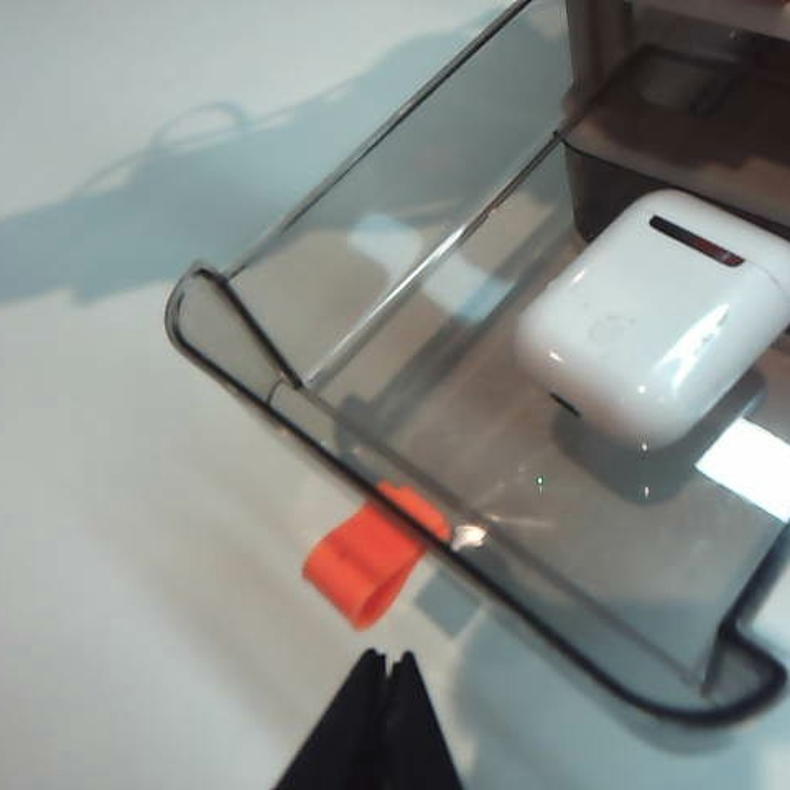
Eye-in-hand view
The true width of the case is 5.2 centimeters.
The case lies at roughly 14.4 centimeters from the camera.
